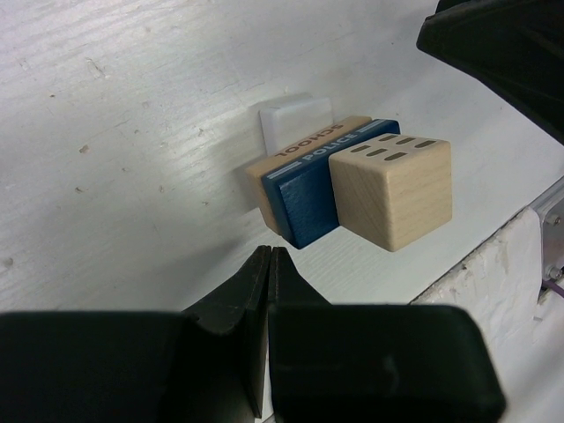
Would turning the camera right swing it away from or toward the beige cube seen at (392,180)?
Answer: toward
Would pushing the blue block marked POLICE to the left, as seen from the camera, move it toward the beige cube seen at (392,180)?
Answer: no
